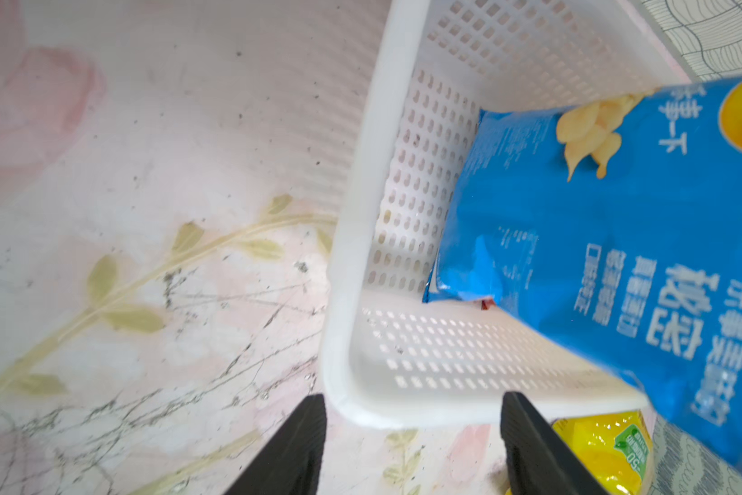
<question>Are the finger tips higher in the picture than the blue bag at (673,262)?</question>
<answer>no</answer>
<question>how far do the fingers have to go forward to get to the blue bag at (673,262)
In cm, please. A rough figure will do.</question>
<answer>5cm</answer>
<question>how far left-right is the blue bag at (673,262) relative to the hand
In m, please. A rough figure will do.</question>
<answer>right by 0.11m</answer>
